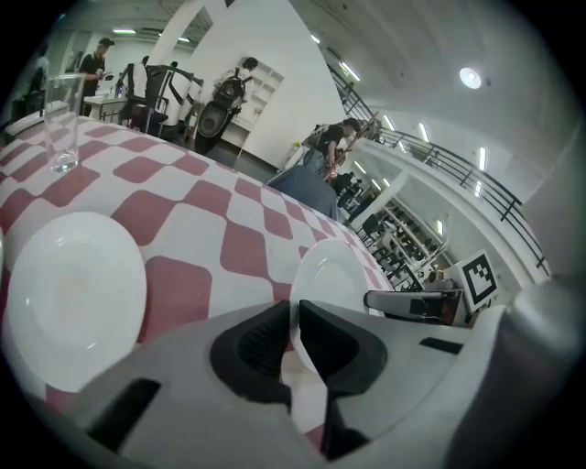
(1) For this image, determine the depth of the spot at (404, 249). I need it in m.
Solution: 2.934
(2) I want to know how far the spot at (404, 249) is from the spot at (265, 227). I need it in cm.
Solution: 394.9
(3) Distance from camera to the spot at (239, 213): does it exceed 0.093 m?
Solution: Yes
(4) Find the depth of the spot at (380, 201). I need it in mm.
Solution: 3654
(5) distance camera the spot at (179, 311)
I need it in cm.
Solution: 9.0
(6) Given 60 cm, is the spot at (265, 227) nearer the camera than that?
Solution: Yes
